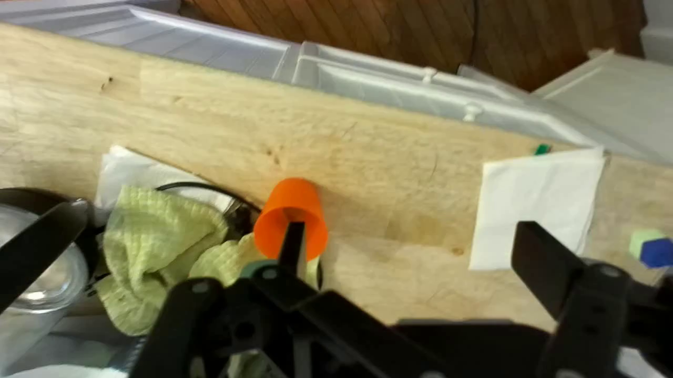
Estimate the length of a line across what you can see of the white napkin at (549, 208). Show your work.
True size ≈ 16.0 cm
Opposite edges: (476, 216), (594, 204)
Size in the image = √((594 - 476)² + (216 - 204)²) = 119 px
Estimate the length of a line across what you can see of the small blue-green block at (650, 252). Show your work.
True size ≈ 5.4 cm
Opposite edges: (650, 229), (650, 268)
Size in the image = 268 - 229 = 39 px
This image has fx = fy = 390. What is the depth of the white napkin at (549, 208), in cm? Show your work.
Distance = focal length × true size / size in the image = 390 × 16.0 / 119 = 52.4 cm
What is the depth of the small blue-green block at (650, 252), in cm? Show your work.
Distance = focal length × true size / size in the image = 390 × 5.4 / 39 = 54.0 cm
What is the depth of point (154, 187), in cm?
44.6
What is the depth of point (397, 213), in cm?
49.8
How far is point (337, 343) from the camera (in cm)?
8.2
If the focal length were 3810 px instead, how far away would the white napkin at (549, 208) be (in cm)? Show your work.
Distance = focal length × true size / size in the image = 3810 × 16.0 / 119 = 512.3 cm
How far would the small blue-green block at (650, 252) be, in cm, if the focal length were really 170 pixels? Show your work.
Distance = focal length × true size / size in the image = 170 × 5.4 / 39 = 23.5 cm
